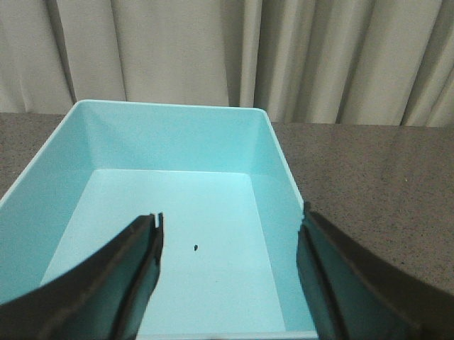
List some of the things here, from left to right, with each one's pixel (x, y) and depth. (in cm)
- small black object: [106, 296], 7.6 cm
- light blue bin: [222, 182], 48.0 cm
- small black object: [350, 292], 7.9 cm
- beige curtain: [355, 61], 67.1 cm

